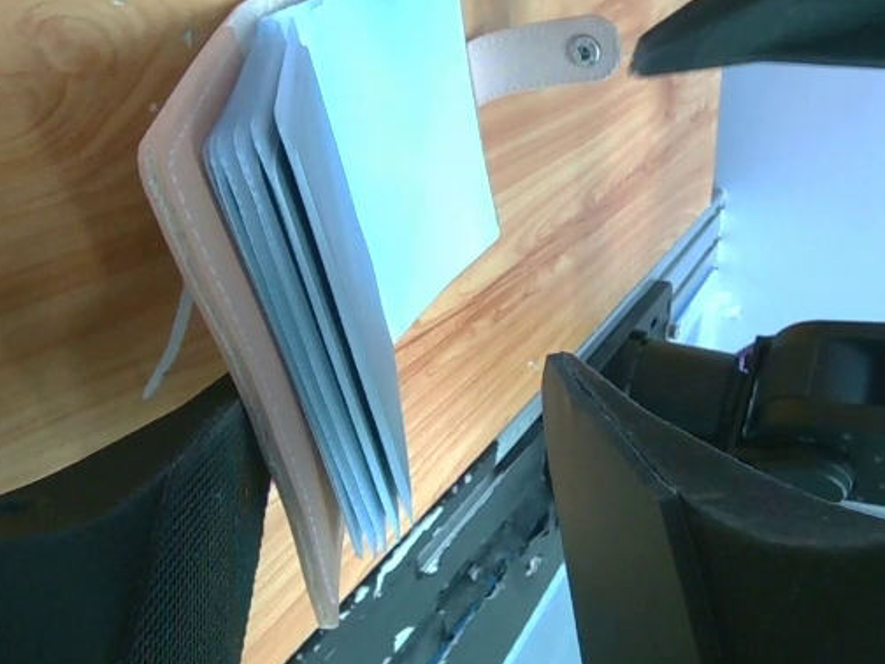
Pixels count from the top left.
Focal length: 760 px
(1) How far away along the pointing direction is the card holder at pixel column 531, row 57 from the gripper fingertips? Round it. Tell me briefly.
Solution: Approximately 0.12 metres.
(2) Camera view: the card holder at pixel column 531, row 57 left or right of the gripper? Tell me briefly.
Solution: Right, as far as I can tell.
